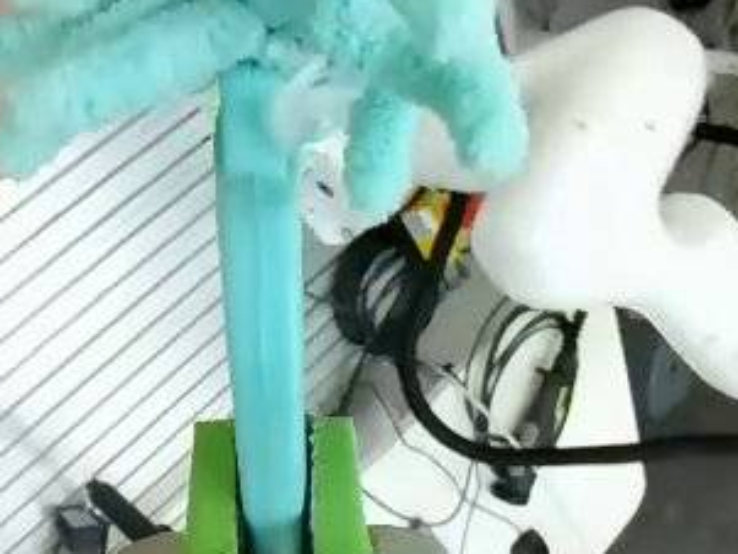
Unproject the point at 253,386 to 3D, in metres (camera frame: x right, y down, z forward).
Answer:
(-0.015, 0.014, 0.114)

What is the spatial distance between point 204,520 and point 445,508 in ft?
3.179

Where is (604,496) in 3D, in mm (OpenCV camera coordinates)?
(373, 342, 1341)

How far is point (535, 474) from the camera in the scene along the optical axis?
3.667 feet

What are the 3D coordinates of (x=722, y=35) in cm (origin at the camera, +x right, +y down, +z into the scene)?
(126.6, -84.3, 292.4)

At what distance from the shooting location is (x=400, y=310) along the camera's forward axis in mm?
1055

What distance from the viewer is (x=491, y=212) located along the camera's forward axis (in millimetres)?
626

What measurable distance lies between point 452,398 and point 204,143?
0.412 meters

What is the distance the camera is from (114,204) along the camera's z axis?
78.0 centimetres

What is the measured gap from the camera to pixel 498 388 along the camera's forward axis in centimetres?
106.3

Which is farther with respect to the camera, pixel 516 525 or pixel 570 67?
pixel 516 525

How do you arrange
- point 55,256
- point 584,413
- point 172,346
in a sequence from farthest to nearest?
1. point 584,413
2. point 172,346
3. point 55,256

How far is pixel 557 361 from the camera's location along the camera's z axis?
3.682 ft

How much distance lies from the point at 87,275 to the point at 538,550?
2.573 ft

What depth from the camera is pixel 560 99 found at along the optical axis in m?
0.638

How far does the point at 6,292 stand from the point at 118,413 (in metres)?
0.178

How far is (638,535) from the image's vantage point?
276.4 cm

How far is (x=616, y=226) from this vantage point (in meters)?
0.614

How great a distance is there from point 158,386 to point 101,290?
124mm

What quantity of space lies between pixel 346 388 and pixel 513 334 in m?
0.210

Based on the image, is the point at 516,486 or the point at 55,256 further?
the point at 516,486

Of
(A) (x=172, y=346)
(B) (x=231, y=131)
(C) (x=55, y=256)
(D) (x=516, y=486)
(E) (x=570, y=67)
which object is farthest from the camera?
(D) (x=516, y=486)

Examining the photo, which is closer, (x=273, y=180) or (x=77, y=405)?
(x=273, y=180)
